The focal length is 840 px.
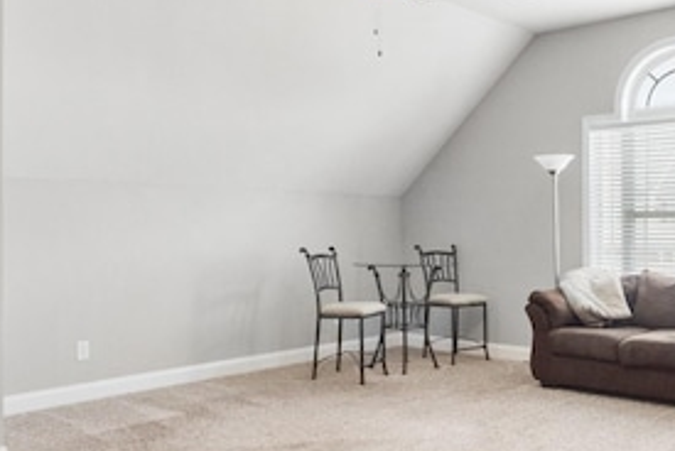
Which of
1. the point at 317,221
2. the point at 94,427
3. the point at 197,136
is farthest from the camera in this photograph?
the point at 317,221

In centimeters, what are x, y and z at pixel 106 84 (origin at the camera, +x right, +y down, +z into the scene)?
(-145, -91, 546)

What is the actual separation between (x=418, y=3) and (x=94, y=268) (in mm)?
2984

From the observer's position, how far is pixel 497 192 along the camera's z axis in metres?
7.47

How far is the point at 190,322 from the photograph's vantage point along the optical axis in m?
6.64

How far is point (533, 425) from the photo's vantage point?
5.04m

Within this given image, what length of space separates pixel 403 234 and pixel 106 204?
3.18 meters

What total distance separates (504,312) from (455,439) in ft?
9.27

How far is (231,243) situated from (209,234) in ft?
0.75

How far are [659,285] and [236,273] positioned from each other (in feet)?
10.8

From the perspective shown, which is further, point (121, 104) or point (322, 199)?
point (322, 199)

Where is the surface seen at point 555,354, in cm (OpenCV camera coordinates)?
(157, 91, 598)

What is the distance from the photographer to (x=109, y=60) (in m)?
5.31

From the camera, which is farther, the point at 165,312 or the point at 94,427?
the point at 165,312

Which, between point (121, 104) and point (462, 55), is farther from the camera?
point (462, 55)

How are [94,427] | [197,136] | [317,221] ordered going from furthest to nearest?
[317,221], [197,136], [94,427]

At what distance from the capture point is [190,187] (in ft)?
21.8

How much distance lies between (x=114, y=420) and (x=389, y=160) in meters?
3.42

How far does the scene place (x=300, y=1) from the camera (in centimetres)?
562

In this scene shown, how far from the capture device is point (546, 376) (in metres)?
6.04

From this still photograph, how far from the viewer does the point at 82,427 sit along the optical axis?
5.28 metres

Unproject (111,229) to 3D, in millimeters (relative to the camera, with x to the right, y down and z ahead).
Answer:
(-1585, 6, 6203)

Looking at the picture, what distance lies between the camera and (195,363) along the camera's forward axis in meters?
6.68
